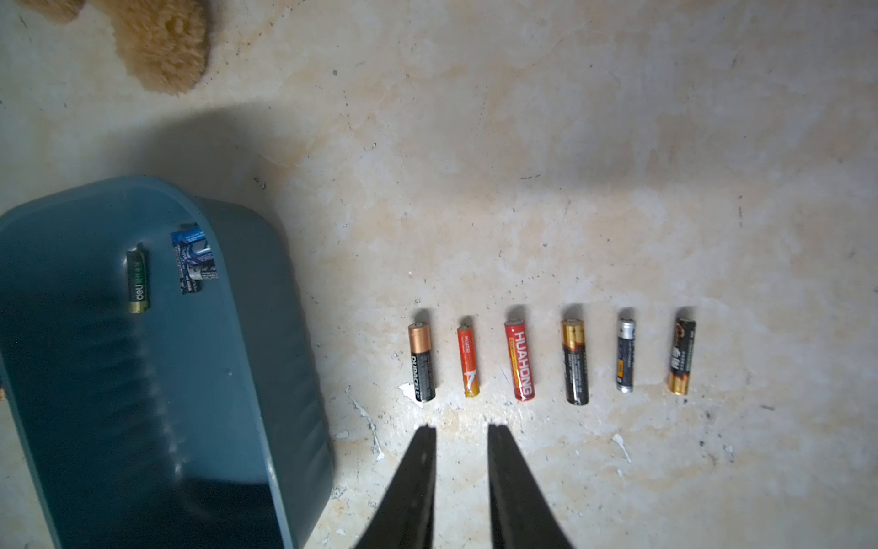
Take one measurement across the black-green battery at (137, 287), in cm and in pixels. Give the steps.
True size ~ 4.5 cm
Edges: (135, 249), (139, 313)
Apparent size = sqrt((139 - 135)**2 + (313 - 249)**2) = 64 px
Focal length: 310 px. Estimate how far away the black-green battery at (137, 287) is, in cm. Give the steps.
Depth = focal length * true size / apparent size = 310 * 4.5 / 64 = 21.8 cm
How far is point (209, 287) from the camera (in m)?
0.229
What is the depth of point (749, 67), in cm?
17.4
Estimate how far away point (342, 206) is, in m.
0.213
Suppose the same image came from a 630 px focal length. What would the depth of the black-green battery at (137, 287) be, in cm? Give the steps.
Depth = focal length * true size / apparent size = 630 * 4.5 / 64 = 44.3 cm
